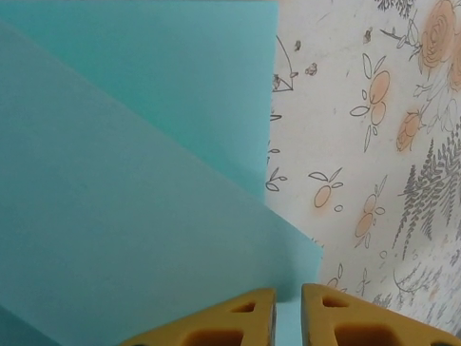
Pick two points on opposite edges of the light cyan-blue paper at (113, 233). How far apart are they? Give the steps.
Physical span ≈ 3.8 cm
Edge pixels: (43, 333), (177, 144)
Apparent span = sqrt((177 - 43)^2 + (333 - 144)^2) = 232 px
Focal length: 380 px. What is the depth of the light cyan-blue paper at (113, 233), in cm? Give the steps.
Distance from the camera = focal length * physical span / apparent span = 380 * 3.8 / 232 = 6.2 cm
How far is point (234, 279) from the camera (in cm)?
8.3
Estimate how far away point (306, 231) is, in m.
0.126
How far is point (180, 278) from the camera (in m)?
0.074
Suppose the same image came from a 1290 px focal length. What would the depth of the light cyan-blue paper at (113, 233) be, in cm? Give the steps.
Distance from the camera = focal length * physical span / apparent span = 1290 * 3.8 / 232 = 21.1 cm
